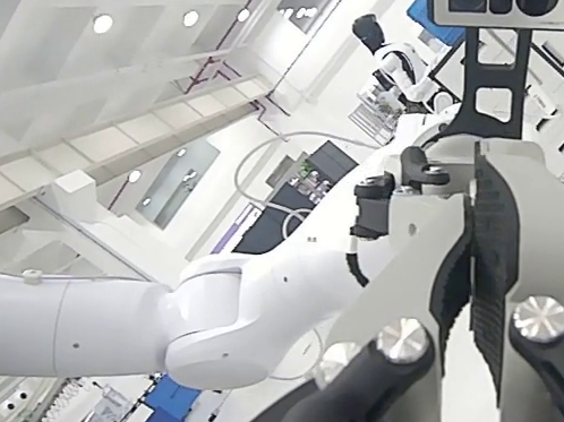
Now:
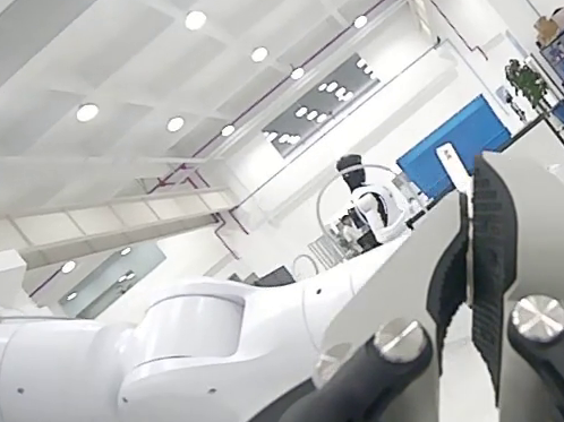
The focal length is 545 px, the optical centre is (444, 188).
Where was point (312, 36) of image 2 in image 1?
out of view
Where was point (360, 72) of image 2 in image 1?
out of view
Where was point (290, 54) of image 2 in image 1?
out of view
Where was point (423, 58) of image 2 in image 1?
out of view
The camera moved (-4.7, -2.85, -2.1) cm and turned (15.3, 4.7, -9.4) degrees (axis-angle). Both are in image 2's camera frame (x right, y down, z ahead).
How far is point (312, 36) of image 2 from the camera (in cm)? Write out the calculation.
Same point in image 1: out of view, so can't triangulate
Depth by eye ≈ 616.5 cm
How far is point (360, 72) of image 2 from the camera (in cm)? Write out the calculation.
Same point in image 1: out of view, so can't triangulate
Depth by eye ≈ 624.1 cm
